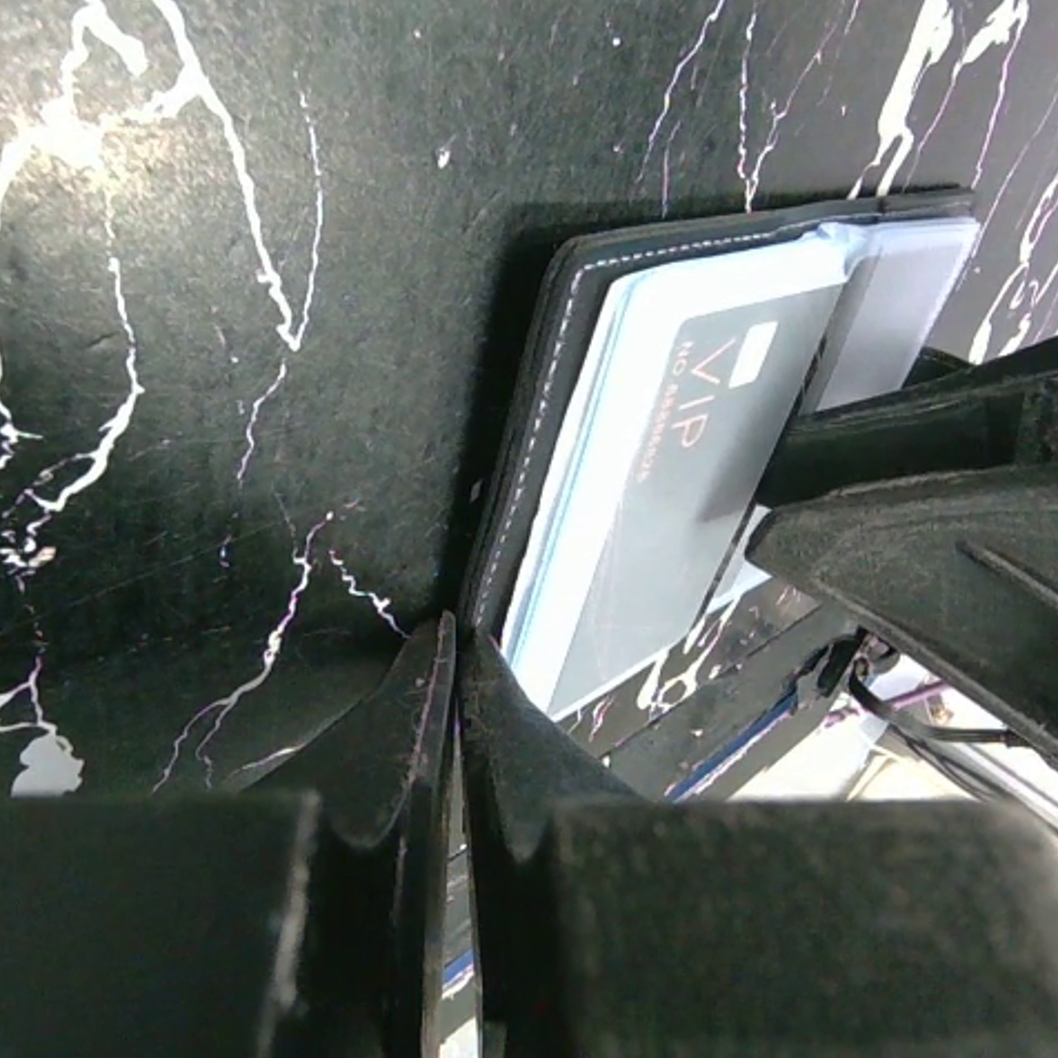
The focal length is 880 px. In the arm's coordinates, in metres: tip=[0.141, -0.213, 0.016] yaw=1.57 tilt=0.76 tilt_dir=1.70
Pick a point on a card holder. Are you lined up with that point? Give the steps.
Card holder: at (527, 414)
Going straight down, the gripper lands at: (442, 629)
Error right in the picture ≈ 0.009 m
Error up in the picture ≈ 0.046 m
Picture right, in the arm's axes = (cos(yaw), sin(yaw)) = (cos(1.57), sin(1.57)) = (0.001, 1.000)
Picture up, in the arm's axes = (-sin(yaw), cos(yaw)) = (-1.000, 0.001)
Move = error right * picture right + error up * picture up = 0.009 * (0.001, 1.000) + 0.046 * (-1.000, 0.001) = (-0.046, 0.009) m
Goal = tip + move = (0.141, -0.213) + (-0.046, 0.009) = (0.095, -0.204) m
Distance to move = sqrt((-0.046)^2 + 0.009^2) = 0.047 m
Lined up (within 0.02 m)? 0.047 >= 0.02, so no
